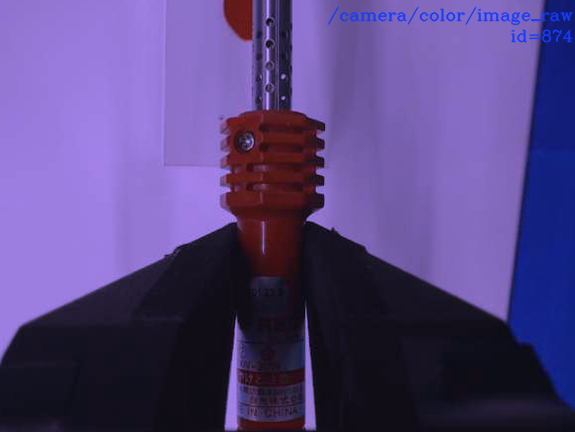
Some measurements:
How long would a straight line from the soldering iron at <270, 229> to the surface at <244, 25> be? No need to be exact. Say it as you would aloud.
eight centimetres

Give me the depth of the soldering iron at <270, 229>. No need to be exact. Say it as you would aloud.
fifteen centimetres

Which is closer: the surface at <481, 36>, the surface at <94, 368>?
the surface at <94, 368>

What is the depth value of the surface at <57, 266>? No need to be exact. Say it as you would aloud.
twenty-two centimetres

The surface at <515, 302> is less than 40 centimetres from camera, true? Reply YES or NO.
YES

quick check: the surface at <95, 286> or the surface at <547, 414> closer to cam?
the surface at <547, 414>

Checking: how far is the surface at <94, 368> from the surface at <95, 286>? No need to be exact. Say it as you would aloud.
sixteen centimetres

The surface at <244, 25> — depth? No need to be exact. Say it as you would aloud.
twenty centimetres

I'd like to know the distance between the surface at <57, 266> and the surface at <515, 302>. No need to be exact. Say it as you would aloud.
nineteen centimetres

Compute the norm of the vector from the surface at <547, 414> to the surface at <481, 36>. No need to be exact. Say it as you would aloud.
twenty centimetres

